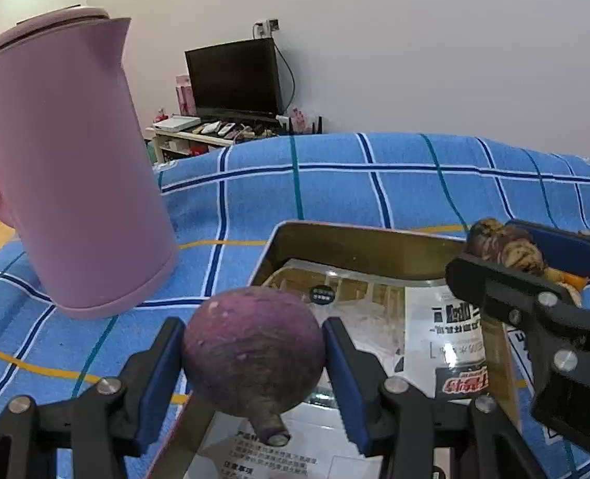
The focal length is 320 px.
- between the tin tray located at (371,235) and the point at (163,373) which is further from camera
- The tin tray located at (371,235).
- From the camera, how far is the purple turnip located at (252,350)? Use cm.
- 8.9 cm.
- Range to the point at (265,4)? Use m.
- 1.412 m.
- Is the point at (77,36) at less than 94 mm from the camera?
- No.
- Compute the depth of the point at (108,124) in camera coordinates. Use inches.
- 6.9 in.
